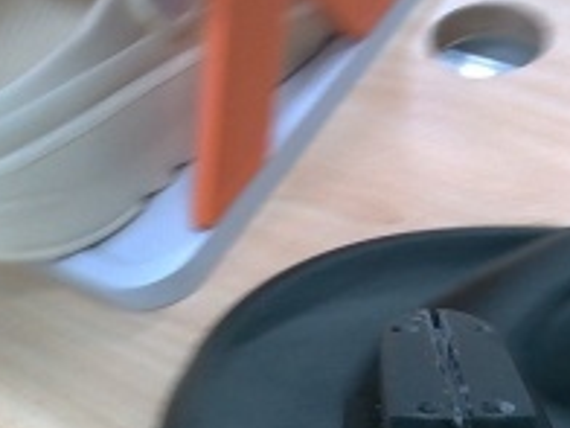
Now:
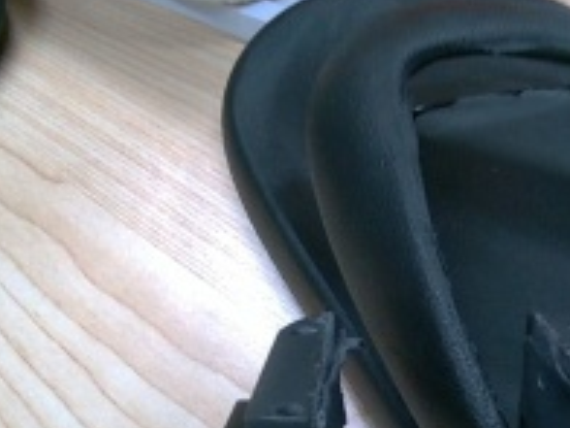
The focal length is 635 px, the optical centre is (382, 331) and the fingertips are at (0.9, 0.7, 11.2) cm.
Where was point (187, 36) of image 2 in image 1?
[8, 282]
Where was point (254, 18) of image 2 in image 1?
[76, 271]
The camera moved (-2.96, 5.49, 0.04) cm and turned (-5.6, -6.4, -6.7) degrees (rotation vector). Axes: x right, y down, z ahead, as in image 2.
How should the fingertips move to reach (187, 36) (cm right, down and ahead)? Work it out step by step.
In image 1: (8, 282)
Lens distortion: small
Without the rotation = (8, 282) rotated by (5.6, 6.4, 6.7) degrees = (104, 186)
Disparity in y = 186 − 36 = 150 px
Pixels from centre = 186 − 331 = -145 px
Depth = (focal length × move down − pixels from centre × move ahead) ÷ disparity = (635 × 5.49 − (-145) × 0.04) ÷ 150 = (3486.15 − (-5.8)) ÷ 150 = 3491.95 ÷ 150 = 23.3 cm
Right of the camera = (x − centre x) × depth ÷ focal length = (187 − 382) × 23.3 ÷ 635 = -7.2 cm
Down from the camera = (y − centre y) × depth ÷ focal length = (36 − 331) × 23.3 ÷ 635 = -10.8 cm
Offset = (right, down, depth) − fingertips = (-7.2, -10.8, 23.3) − (0.9, 0.7, 11.2) = (-8.1, -11.5, 12.1) cm
Between the fingers? no
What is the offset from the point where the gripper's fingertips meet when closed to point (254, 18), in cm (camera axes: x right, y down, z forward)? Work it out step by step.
In image 1: (76, 271)
Lens distortion: small
Without the rotation = (76, 271) rotated by (5.6, 6.4, 6.7) degrees = (167, 181)
Disparity in y = 181 − 18 = 163 px
Pixels from centre = 181 − 331 = -150 px
Depth = (focal length × move down − pixels from centre × move ahead) ÷ disparity = (635 × 5.49 − (-150) × 0.04) ÷ 163 = (3486.15 − (-6)) ÷ 163 = 3492.15 ÷ 163 = 21.4 cm
Right of the camera = (x − centre x) × depth ÷ focal length = (254 − 382) × 21.4 ÷ 635 = -4.3 cm
Down from the camera = (y − centre y) × depth ÷ focal length = (18 − 331) × 21.4 ÷ 635 = -10.5 cm
Offset = (right, down, depth) − fingertips = (-4.3, -10.5, 21.4) − (0.9, 0.7, 11.2) = (-5.2, -11.2, 10.2) cm
Between the fingers? no
